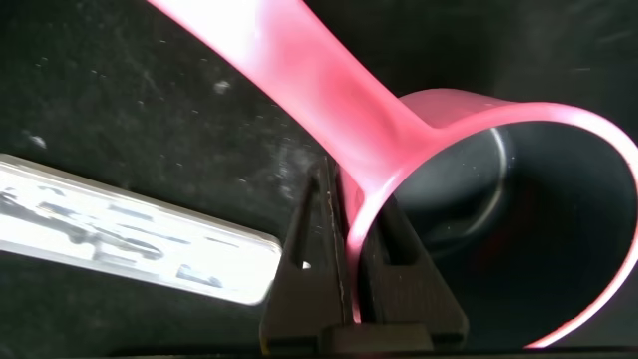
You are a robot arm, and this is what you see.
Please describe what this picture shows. The picture shows a dark gripper at the rim of a pink, cup-shaped item with a long handle and a dark interior, beside a slim, shiny white or silver object on a dark, marked surface.
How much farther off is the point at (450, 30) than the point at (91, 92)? 2.1 centimetres
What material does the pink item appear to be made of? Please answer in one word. Plastic
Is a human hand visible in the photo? No, there is no human hand visible in the photo.
